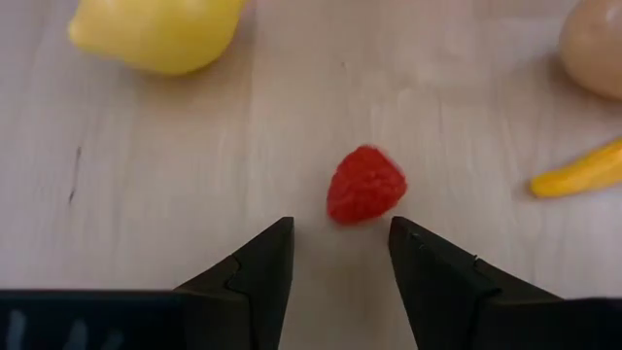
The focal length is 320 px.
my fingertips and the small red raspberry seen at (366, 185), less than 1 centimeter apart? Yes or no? No.
